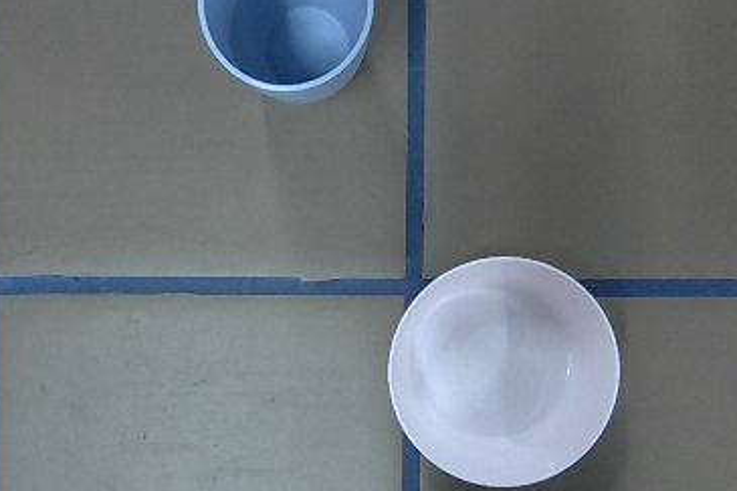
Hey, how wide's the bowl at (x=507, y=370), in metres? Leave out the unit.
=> 0.121
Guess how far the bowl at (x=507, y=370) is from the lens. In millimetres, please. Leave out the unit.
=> 526
